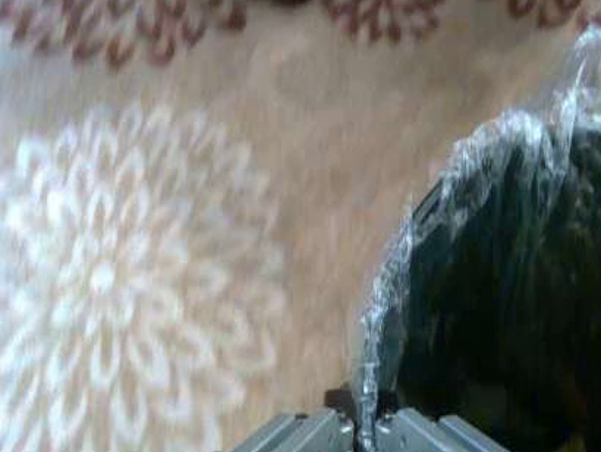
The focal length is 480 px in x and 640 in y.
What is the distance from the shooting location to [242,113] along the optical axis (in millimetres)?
762

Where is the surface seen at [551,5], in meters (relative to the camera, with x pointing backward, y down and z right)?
(-0.825, -0.296, 0.450)

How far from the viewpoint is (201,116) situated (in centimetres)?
76.8

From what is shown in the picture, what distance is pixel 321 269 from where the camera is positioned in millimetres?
624

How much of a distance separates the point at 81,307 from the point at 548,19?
81.5 cm

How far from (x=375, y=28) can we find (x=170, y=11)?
371mm

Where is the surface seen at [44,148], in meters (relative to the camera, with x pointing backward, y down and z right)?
(-0.768, -0.089, -0.394)

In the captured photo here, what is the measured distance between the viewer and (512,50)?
2.509 ft

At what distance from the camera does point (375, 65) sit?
776mm

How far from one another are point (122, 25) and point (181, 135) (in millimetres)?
244

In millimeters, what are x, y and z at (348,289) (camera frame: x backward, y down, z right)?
(-608, 61, 62)

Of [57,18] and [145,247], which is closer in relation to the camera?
[145,247]

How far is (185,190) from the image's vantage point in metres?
0.71

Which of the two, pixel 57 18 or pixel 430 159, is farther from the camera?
pixel 57 18

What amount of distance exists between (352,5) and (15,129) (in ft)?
1.90

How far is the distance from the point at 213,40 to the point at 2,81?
35.8 cm

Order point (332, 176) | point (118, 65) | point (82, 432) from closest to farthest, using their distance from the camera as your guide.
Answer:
point (82, 432)
point (332, 176)
point (118, 65)

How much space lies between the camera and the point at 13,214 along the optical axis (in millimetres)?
715

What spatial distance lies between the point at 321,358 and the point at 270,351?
63 millimetres

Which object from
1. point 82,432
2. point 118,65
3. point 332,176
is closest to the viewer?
point 82,432

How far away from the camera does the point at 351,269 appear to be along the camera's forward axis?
619 mm

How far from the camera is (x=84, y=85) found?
0.82m

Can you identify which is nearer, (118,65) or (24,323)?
(24,323)
